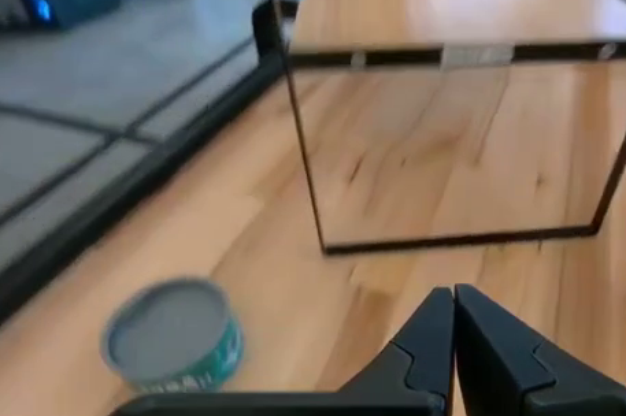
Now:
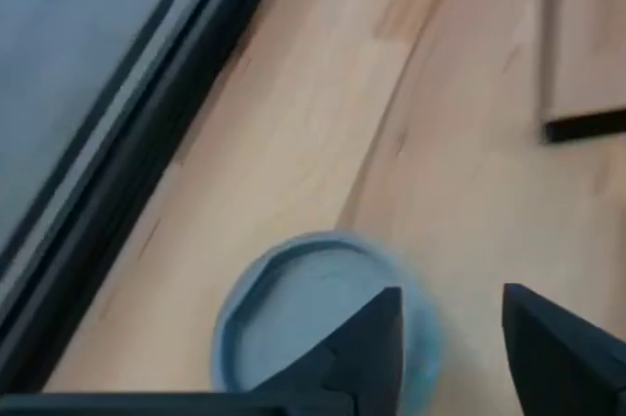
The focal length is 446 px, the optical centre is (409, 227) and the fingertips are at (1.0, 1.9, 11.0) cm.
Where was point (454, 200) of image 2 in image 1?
[269, 281]
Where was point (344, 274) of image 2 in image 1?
[196, 307]
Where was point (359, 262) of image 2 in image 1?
[207, 301]
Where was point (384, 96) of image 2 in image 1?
[243, 225]
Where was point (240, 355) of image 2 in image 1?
[119, 343]
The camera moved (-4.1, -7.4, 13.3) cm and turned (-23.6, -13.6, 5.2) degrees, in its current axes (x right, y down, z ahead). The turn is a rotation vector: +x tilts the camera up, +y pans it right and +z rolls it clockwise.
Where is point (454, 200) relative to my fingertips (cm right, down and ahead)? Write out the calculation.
Same point in image 1: (269, 281)
Lens distortion: small
With the camera's turn undone = (269, 281) rotated by (23.6, 13.6, -5.2) degrees = (375, 102)
Shift in y = 102 - 200 = -98 px
Pixels from centre = 102 - 227 = -125 px
Depth = (focal length * move down - pixels from centre * move ahead) / shift = (446 * (-7.4) - (-125) * 13.3) / (-98) = (-3300.4 - (-1662.5)) / (-98) = -1637.9 / (-98) = 16.7 cm
Right of the camera = (x - centre x) * depth / focal length = (454 - 409) * 16.7 / 446 = 1.7 cm
Down from the camera = (y - centre y) * depth / focal length = (200 - 227) * 16.7 / 446 = -1.0 cm
From the fingertips = (right, down, depth) - fingertips = (1.7, -1.0, 16.7) - (1.0, 1.9, 11.0) = (0.7, -2.9, 5.7) cm
If I closed now, would that point be between the fingertips? no
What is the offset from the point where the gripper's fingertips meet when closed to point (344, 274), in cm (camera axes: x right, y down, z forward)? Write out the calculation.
Same point in image 1: (196, 307)
Lens distortion: small
With the camera's turn undone = (196, 307) rotated by (23.6, 13.6, -5.2) degrees = (314, 134)
Shift in y = 134 - 274 = -140 px
Pixels from centre = 134 - 227 = -93 px
Depth = (focal length * move down - pixels from centre * move ahead) / shift = (446 * (-7.4) - (-93) * 13.3) / (-140) = (-3300.4 - (-1236.9)) / (-140) = -2063.5 / (-140) = 14.7 cm
Right of the camera = (x - centre x) * depth / focal length = (344 - 409) * 14.7 / 446 = -2.1 cm
Down from the camera = (y - centre y) * depth / focal length = (274 - 227) * 14.7 / 446 = 1.5 cm
From the fingertips = (right, down, depth) - fingertips = (-2.1, 1.5, 14.7) - (1.0, 1.9, 11.0) = (-3.1, -0.4, 3.7) cm
If I closed now, would that point be between the fingertips? no
